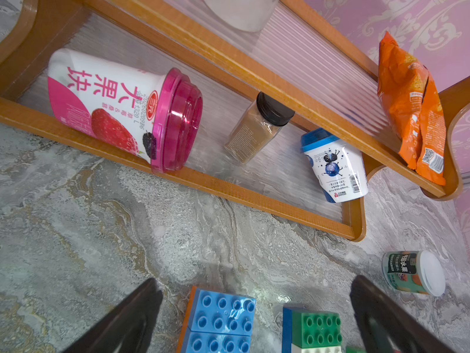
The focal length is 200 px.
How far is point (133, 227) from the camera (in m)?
0.22
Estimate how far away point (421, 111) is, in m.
0.23
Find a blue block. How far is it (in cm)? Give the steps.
Pixel: (222, 313)
Edge pixels: (192, 309), (253, 320)
Span in pixels = √((253 − 192)² + (320 − 309)²) = 62 px
Real span ≈ 6.5 cm
Depth = focal length × real span ÷ span in pixels = 200 × 6.5 ÷ 62 = 21.0 cm
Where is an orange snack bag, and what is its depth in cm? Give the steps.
Pixel: (402, 74)
Edge pixels: (380, 99), (421, 101)
Span in pixels = √((421 − 380)² + (101 − 99)²) = 41 px
Real span ≈ 4.6 cm
Depth = focal length × real span ÷ span in pixels = 200 × 4.6 ÷ 41 = 22.4 cm
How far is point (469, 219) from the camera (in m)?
0.66
